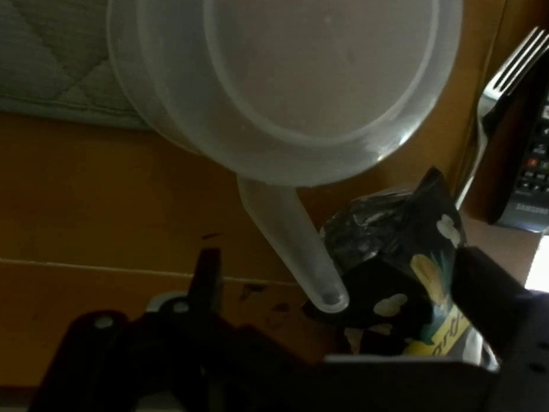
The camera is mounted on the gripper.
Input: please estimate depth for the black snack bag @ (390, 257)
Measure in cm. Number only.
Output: 20.9
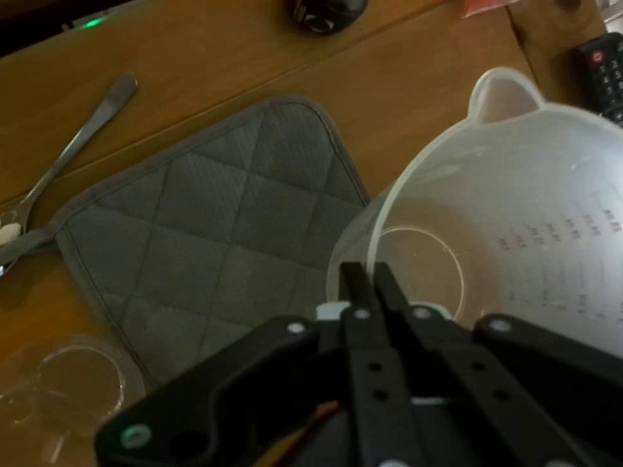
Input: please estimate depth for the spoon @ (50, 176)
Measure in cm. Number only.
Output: 30.2
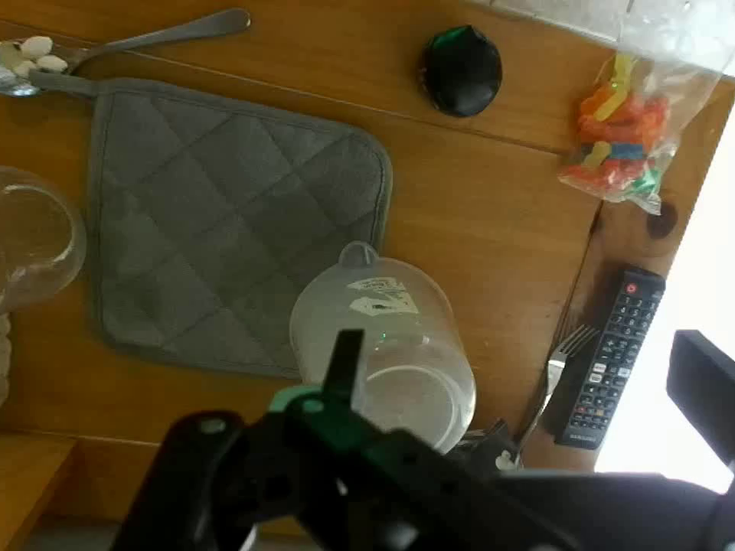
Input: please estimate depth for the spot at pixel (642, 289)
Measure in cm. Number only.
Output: 44.3
